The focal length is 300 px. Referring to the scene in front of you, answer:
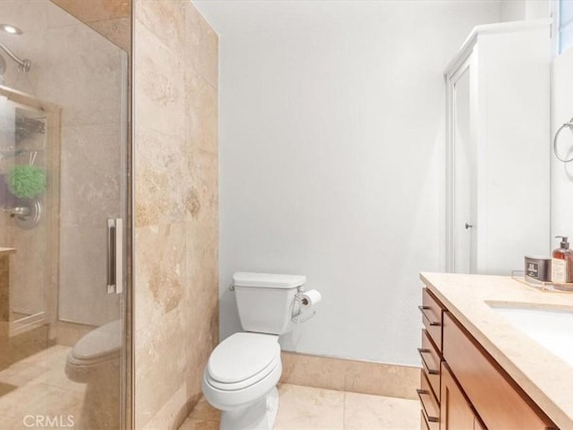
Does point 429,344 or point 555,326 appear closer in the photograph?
point 555,326

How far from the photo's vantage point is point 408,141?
1.83 meters

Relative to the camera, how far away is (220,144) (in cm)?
206

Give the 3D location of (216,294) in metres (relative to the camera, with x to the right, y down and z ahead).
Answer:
(-0.48, 0.54, 2.02)

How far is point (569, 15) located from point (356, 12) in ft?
3.37

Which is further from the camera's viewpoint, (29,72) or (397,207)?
(397,207)

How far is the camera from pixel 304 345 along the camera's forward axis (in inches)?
77.2

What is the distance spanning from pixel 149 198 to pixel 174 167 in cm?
26

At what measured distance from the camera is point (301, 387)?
1.93 metres

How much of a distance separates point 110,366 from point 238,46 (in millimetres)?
1965

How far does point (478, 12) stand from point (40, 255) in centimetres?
249

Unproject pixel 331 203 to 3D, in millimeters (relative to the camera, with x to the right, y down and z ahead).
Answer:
(290, -71, 1921)

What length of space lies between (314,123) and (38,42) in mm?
1373

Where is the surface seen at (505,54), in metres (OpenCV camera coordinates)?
(0.99, -0.73, 1.36)

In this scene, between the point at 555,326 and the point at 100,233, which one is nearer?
the point at 555,326

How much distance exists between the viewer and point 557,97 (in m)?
1.29

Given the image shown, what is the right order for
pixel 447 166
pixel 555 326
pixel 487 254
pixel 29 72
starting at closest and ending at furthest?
pixel 555 326
pixel 29 72
pixel 487 254
pixel 447 166

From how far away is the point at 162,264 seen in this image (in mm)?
1468

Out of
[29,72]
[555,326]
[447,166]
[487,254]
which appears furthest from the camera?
[447,166]

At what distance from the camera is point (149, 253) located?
1377mm

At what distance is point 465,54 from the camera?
1526 millimetres

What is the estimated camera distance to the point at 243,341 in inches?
63.9

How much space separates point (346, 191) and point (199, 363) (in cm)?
138
